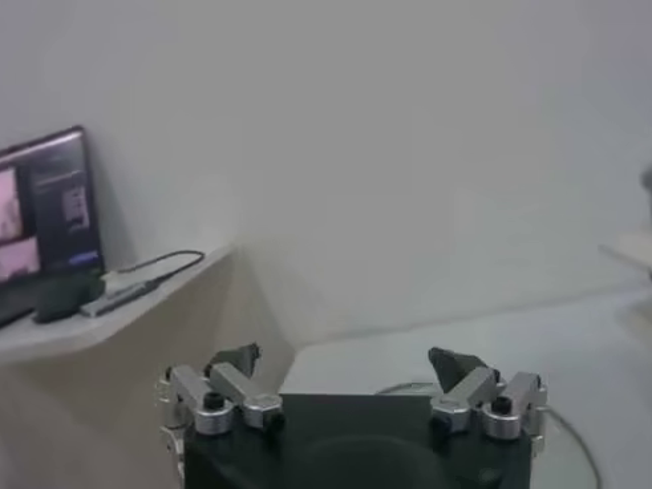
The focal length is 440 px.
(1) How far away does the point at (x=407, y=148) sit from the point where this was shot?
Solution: It's roughly 65.0 cm from the lens.
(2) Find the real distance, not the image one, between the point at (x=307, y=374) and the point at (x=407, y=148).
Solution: Approximately 36.6 cm.
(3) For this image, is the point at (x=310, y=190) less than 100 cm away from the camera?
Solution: Yes.
